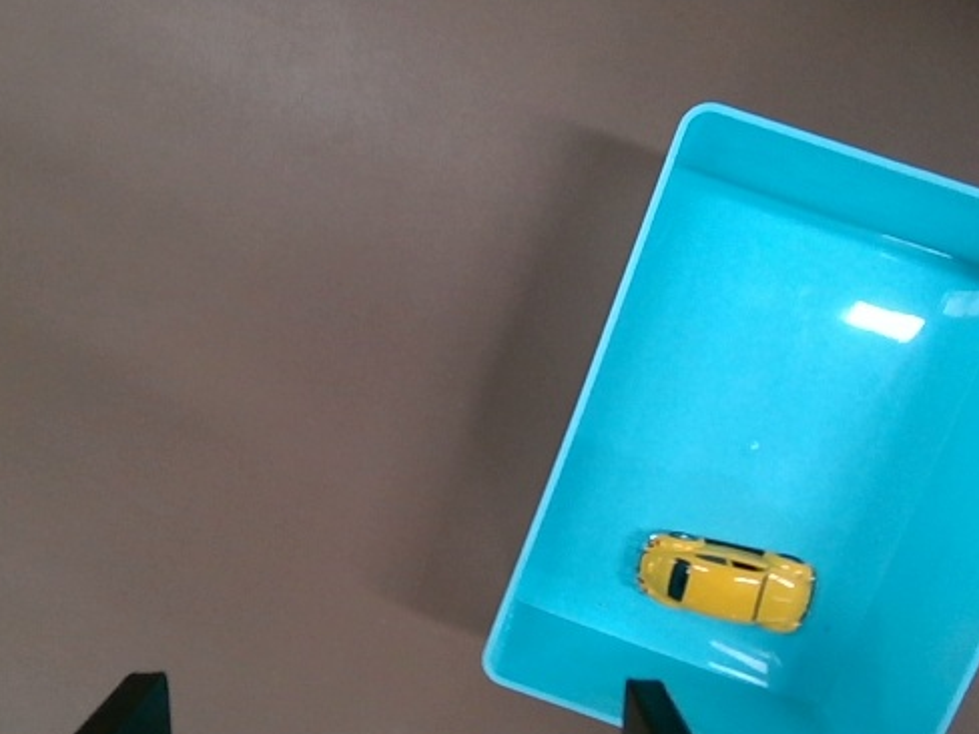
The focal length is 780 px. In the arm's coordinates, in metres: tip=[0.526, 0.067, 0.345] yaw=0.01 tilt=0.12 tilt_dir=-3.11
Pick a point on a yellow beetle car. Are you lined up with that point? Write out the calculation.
Yellow beetle car: pixel (711, 576)
Spot straight below the gripper: (495, 441)
Offset right in the picture ≈ 0.132 m
Offset up in the picture ≈ -0.076 m
Picture right, in the arm's axes = (cos(yaw), sin(yaw)) = (cos(0.01), sin(0.01)) = (1.000, 0.010)
Picture up, in the arm's axes = (-sin(yaw), cos(yaw)) = (-0.010, 1.000)
Move = offset right × picture right + offset up × picture up = 0.132 × (1.000, 0.010) + (-0.076) × (-0.010, 1.000) = (0.133, -0.075) m
Goal = tip + move = (0.526, 0.067) + (0.133, -0.075) = (0.659, -0.008) m
Distance to move = √(0.133² + (-0.075)²) = 0.153 m
Lined up (within 0.02 m)? 0.153 ≥ 0.02, so no
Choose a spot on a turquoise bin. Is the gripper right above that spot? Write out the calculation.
Turquoise bin: pixel (839, 380)
Spot straight below the gripper: (495, 441)
Offset right in the picture ≈ 0.213 m
Offset up in the picture ≈ 0.040 m
Picture right, in the arm's axes = (cos(yaw), sin(yaw)) = (cos(0.01), sin(0.01)) = (1.000, 0.010)
Picture up, in the arm's axes = (-sin(yaw), cos(yaw)) = (-0.010, 1.000)
Move = offset right × picture right + offset up × picture up = 0.213 × (1.000, 0.010) + 0.040 × (-0.010, 1.000) = (0.213, 0.042) m
Goal = tip + move = (0.526, 0.067) + (0.213, 0.042) = (0.739, 0.109) m
Distance to move = √(0.213² + 0.042²) = 0.217 m
Lined up (within 0.02 m)? 0.217 ≥ 0.02, so no
